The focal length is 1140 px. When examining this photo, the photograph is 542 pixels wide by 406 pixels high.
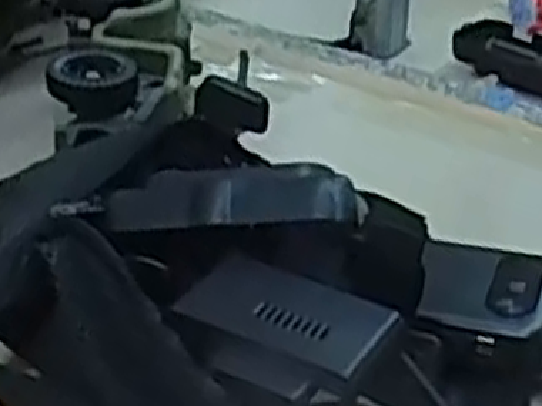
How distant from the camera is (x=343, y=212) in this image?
1.395 ft

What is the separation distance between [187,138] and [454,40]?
403mm

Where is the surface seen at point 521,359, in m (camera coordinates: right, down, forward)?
(0.103, 0.065, 0.465)

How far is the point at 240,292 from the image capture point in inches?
16.44

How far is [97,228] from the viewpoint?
446 millimetres

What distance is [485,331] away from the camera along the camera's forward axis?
0.47 m

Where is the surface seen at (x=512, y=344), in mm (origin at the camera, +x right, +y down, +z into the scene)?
(99, 58, 463)

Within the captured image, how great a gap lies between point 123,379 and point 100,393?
0.01 meters

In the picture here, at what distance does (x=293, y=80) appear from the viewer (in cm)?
77.1

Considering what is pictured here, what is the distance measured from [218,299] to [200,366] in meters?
0.03

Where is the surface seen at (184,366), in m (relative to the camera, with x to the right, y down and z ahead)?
(-0.030, 0.057, 0.391)

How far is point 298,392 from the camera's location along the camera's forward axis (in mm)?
374

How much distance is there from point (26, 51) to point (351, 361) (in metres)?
0.46

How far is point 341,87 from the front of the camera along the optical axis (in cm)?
74.1

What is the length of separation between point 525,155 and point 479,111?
0.07m

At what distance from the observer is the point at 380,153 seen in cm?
72.7

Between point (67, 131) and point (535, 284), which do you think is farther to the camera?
point (67, 131)

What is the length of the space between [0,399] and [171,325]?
0.08 meters

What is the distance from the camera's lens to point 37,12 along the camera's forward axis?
77.4 cm
